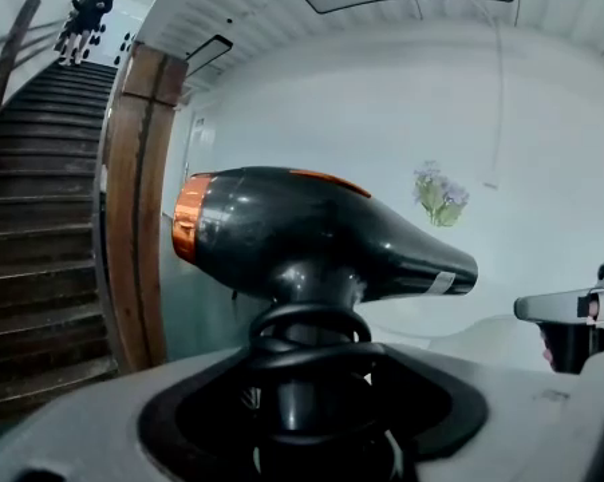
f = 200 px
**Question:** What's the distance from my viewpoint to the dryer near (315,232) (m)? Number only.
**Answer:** 0.104

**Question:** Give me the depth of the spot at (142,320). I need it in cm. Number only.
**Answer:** 55.3

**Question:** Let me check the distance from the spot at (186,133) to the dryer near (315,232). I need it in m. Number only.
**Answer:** 3.951

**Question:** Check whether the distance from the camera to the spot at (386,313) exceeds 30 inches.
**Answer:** No.

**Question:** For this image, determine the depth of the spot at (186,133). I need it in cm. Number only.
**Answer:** 298.9

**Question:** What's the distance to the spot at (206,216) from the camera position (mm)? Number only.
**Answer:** 104

